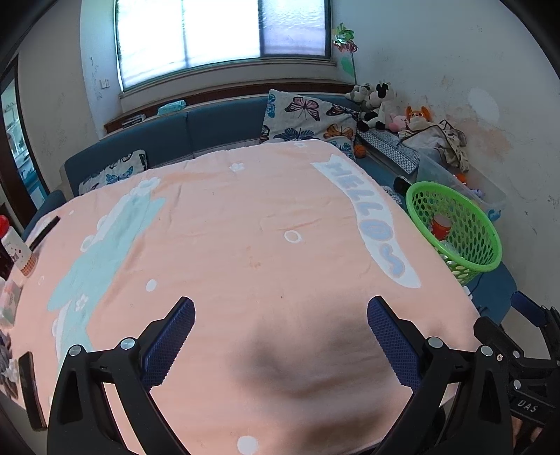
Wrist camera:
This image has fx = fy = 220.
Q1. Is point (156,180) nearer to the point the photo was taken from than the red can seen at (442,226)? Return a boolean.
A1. false

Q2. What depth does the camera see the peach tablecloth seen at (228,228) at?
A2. approximately 351 millimeters

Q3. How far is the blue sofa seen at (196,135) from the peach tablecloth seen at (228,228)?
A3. approximately 1080 millimeters

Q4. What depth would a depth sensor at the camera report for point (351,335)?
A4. approximately 218 millimeters

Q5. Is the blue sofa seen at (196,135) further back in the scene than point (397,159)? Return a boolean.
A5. true

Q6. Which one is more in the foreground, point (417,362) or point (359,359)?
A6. point (417,362)

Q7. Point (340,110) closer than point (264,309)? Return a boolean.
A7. false

